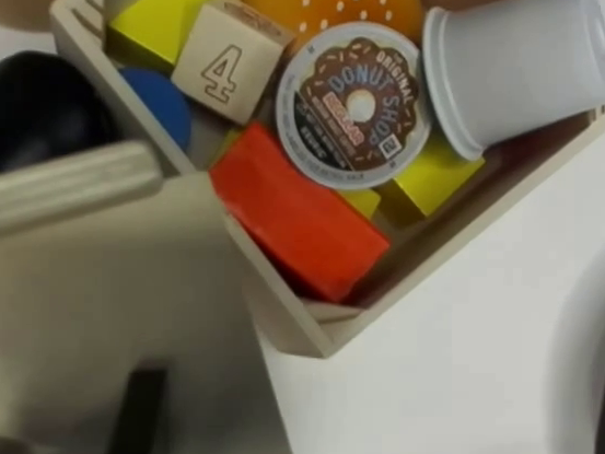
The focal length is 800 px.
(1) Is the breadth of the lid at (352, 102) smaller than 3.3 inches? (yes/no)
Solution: yes
